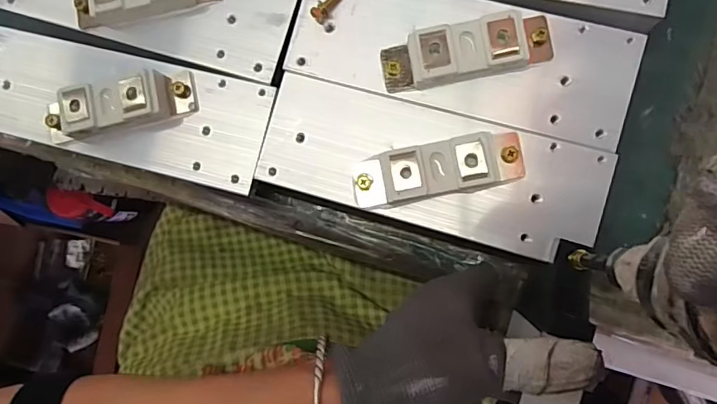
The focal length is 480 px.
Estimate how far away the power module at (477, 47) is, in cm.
25.4
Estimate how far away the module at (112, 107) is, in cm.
27.7
